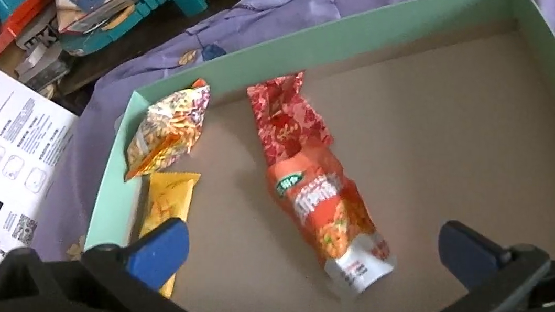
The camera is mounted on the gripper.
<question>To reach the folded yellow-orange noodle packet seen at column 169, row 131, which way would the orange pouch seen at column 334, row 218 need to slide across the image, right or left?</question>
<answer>left</answer>
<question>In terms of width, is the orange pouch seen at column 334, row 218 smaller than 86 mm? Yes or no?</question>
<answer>yes</answer>
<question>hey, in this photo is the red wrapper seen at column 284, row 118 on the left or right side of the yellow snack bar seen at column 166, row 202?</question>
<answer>right</answer>
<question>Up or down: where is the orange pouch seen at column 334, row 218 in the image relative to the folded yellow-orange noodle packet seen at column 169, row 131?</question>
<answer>down</answer>
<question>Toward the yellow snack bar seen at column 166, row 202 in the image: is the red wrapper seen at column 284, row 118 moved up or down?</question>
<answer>down</answer>
